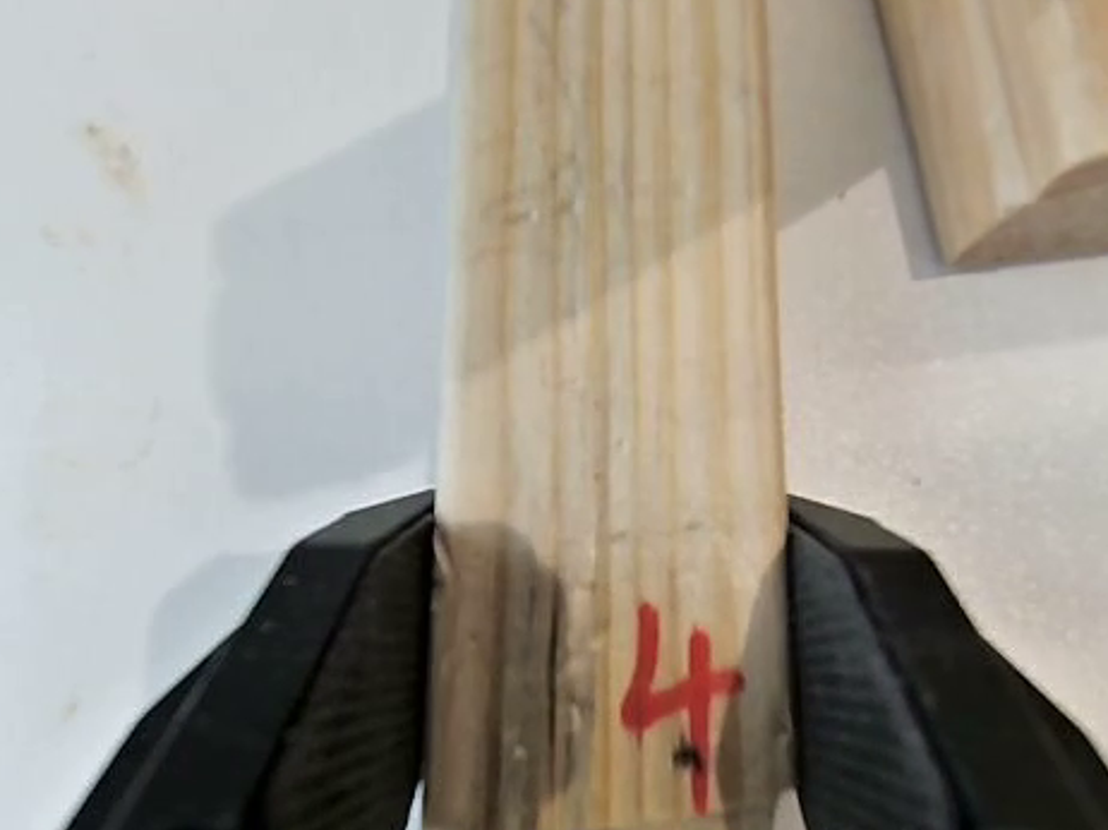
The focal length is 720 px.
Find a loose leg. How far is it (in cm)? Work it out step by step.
Location: (607, 231)
Edge pixels: (440, 472), (783, 472)
Span in the image = 783 − 440 = 343 px
Real span ≈ 4.0 cm
Distance = focal length × real span ÷ span in the image = 720 × 4.0 ÷ 343 = 8.4 cm
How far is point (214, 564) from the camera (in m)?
0.11
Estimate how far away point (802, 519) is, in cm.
8.7
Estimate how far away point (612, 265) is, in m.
0.09
